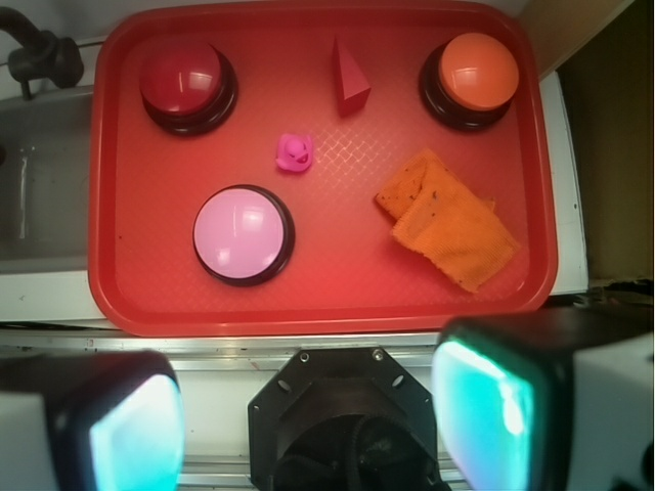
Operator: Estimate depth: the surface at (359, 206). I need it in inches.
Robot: Approx. 11.9 inches
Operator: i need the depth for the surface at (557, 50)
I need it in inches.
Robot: Approx. 10.6 inches
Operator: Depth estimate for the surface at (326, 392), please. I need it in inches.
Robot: Approx. 9.9 inches
